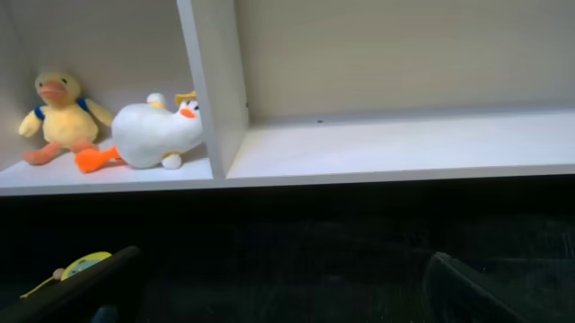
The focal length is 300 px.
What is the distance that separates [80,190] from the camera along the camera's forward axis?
0.336m

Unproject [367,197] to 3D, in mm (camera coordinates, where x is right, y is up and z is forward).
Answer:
(116, -48, 416)

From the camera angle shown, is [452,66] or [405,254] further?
[452,66]

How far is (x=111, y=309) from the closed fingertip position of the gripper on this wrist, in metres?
0.052

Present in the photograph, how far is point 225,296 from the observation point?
289mm

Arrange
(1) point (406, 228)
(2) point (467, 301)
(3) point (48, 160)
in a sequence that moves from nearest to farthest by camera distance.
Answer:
1. (2) point (467, 301)
2. (1) point (406, 228)
3. (3) point (48, 160)

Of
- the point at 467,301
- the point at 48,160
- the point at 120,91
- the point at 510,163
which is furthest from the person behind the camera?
the point at 120,91

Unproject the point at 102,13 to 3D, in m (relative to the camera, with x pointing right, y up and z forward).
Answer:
(-0.254, 0.209, 0.405)

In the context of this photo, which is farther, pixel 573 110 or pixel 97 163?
pixel 573 110

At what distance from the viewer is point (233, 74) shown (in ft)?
1.249

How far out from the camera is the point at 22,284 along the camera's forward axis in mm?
325

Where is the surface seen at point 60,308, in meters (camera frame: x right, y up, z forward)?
(-0.048, -0.031, 0.063)

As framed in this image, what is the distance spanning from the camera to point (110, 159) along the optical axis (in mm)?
360

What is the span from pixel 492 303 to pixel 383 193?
14.33 inches

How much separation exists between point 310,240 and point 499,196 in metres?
0.267

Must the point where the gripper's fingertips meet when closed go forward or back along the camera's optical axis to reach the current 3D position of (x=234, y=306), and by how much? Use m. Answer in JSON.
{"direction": "forward", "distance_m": 0.179}

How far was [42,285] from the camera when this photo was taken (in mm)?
317

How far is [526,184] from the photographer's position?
0.412 metres

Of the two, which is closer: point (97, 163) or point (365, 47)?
point (97, 163)

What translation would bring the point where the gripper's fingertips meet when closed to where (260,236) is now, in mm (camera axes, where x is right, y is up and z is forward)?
(-32, -59, 265)

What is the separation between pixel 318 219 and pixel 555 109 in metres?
0.374

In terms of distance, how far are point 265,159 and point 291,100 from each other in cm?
14.7

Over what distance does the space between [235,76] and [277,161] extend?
0.135 m

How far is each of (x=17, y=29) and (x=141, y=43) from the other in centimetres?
17.4

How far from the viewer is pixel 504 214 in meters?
0.359

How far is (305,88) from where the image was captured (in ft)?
1.478

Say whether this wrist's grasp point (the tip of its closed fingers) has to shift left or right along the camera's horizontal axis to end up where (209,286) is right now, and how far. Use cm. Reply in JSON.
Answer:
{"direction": "left", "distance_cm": 7.9}
